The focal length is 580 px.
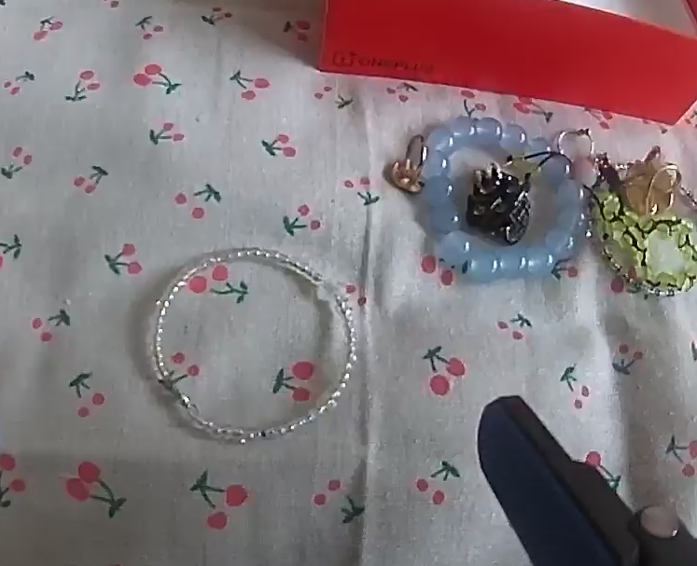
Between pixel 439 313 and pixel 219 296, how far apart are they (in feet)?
0.235

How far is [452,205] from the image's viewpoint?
20.4cm

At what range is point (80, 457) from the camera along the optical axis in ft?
0.498

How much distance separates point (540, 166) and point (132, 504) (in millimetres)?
188

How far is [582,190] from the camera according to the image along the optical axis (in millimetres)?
212

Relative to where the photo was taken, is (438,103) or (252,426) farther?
(438,103)

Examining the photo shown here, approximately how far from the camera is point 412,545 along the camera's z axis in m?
0.154

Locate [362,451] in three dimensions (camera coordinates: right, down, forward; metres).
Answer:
(0.005, 0.049, 0.164)

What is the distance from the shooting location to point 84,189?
7.21 inches

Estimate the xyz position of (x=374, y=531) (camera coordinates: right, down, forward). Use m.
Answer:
(0.010, 0.071, 0.154)

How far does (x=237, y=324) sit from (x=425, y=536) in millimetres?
87

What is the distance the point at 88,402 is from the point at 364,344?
87 millimetres

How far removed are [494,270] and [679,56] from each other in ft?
0.412

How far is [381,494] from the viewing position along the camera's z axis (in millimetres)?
159

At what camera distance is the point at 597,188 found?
0.704 ft

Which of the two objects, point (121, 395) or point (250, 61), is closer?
point (121, 395)

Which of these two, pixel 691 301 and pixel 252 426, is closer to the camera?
pixel 252 426

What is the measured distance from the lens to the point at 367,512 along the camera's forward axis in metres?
0.156

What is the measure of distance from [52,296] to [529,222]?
17.1cm

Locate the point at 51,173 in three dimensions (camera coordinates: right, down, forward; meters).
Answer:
(-0.106, -0.039, 0.184)

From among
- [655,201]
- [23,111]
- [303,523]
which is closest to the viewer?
[303,523]

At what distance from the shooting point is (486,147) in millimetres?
218

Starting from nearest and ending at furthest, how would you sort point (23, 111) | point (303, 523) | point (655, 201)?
1. point (303, 523)
2. point (23, 111)
3. point (655, 201)
